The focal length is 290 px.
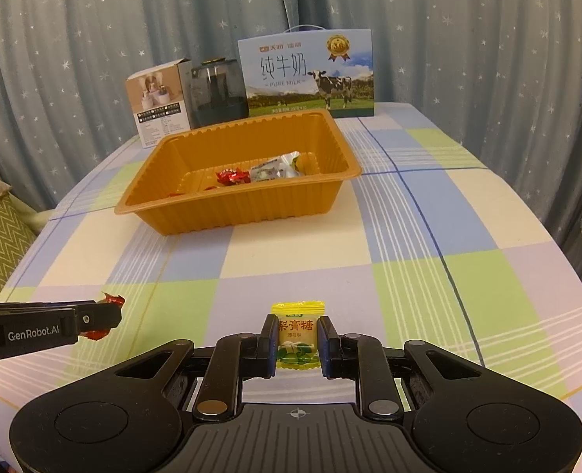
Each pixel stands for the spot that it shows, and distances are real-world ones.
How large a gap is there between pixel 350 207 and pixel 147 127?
533 mm

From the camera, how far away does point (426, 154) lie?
16.92 inches

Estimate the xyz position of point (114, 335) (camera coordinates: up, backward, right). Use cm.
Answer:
(-9.3, -23.3, -17.1)

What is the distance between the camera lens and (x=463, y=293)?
0.736ft

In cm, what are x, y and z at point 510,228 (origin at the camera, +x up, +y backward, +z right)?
(1.3, -27.8, 26.2)

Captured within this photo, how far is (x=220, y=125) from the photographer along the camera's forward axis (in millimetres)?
432

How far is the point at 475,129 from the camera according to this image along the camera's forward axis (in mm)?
813

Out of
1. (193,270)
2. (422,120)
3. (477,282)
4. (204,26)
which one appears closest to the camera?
(477,282)

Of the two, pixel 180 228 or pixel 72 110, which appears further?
pixel 72 110

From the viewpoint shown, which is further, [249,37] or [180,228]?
[249,37]

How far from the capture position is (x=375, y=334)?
0.211 m

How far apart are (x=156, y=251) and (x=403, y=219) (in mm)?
289

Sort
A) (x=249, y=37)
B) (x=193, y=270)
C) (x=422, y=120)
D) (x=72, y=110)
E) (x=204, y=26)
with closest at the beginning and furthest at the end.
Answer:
1. (x=193, y=270)
2. (x=422, y=120)
3. (x=249, y=37)
4. (x=204, y=26)
5. (x=72, y=110)

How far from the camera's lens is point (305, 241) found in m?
0.305

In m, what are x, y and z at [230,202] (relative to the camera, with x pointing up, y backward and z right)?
(0.036, -0.302, -0.063)

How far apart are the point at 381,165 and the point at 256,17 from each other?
1.705 ft

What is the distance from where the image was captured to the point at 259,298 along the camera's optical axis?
0.830 feet

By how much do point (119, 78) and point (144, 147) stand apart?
0.345 metres

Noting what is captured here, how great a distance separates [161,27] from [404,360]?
933 mm

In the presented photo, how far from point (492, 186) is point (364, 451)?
0.428 metres

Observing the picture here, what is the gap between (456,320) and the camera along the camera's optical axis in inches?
8.11

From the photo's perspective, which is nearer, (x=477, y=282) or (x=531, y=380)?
(x=531, y=380)

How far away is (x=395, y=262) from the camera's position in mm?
267
